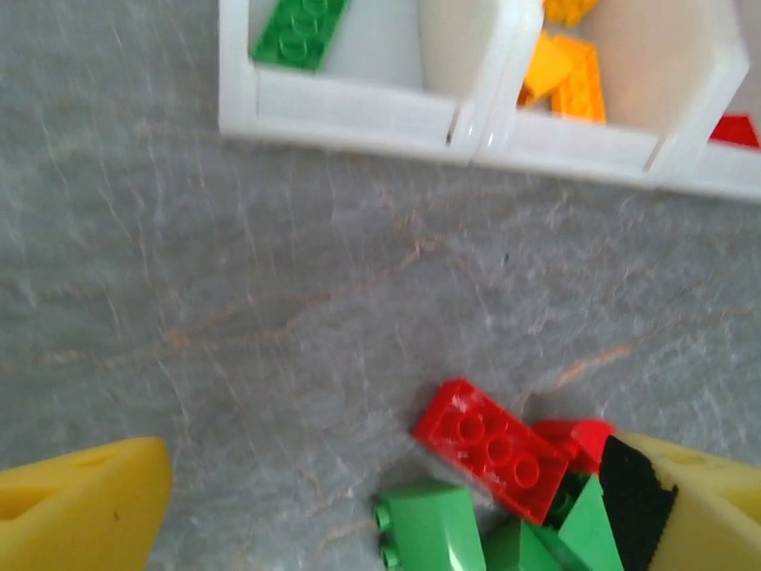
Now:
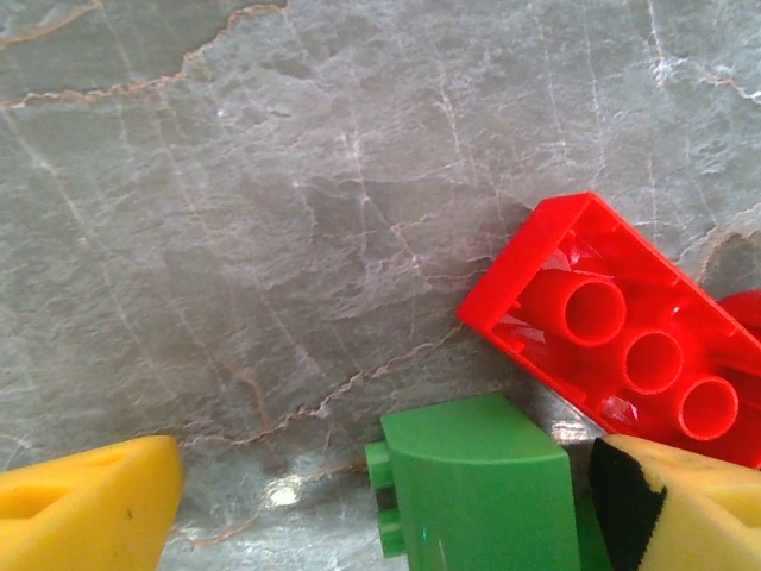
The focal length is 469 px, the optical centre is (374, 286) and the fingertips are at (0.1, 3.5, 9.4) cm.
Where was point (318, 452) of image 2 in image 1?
[347, 518]
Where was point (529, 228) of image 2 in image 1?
[439, 394]
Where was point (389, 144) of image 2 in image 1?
[376, 358]
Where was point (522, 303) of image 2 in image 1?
[440, 428]
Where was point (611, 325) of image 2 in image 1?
[479, 435]
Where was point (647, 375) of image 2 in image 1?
[497, 457]
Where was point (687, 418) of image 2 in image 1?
[519, 477]
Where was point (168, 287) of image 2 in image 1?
[275, 429]
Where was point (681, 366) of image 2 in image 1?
[511, 452]
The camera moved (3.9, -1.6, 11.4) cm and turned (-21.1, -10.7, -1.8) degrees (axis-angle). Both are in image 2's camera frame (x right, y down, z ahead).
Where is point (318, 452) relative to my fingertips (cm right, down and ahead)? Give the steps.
Match in image 1: (347, 518)
Lens distortion: small
Without the rotation = (347, 518) rotated by (21.1, 10.7, 1.8) degrees = (430, 330)
Parallax in y = 330 - 452 = -122 px
Pixels from centre = 330 - 286 = 44 px
Depth = (focal length * move down - pixels from centre * move ahead) / parallax = (469 * (-1.6) - 44 * 11.4) / (-122) = (-750.4 - 501.6) / (-122) = -1252 / (-122) = 10.3 cm
Right of the camera = (x - centre x) * depth / focal length = (318 - 374) * 10.3 / 469 = -1.2 cm
Down from the camera = (y - centre y) * depth / focal length = (452 - 286) * 10.3 / 469 = 3.6 cm
From the fingertips = (right, down, depth) - fingertips = (-1.2, 3.6, 10.3) - (0.1, 3.5, 9.4) = (-1.3, 0.1, 0.9) cm
If I closed now, would that point be between the fingertips? maybe
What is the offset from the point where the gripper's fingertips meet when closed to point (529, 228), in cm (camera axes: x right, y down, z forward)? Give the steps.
Match in image 1: (439, 394)
Lens distortion: small
Without the rotation = (439, 394) rotated by (21.1, 10.7, 1.8) degrees = (530, 223)
Parallax in y = 223 - 228 = -5 px, too small to triangulate
Estimated depth ~ 9.7 cm
Right of the camera = (x - centre x) * depth / focal length = (529 - 374) * 9.7 / 469 = 3.2 cm
Down from the camera = (y - centre y) * depth / focal length = (228 - 286) * 9.7 / 469 = -1.2 cm
From the fingertips = (right, down, depth) - fingertips = (3.2, -1.2, 9.7) - (0.1, 3.5, 9.4) = (3.1, -4.7, 0.3) cm
If I closed now, would that point be between the fingertips? no
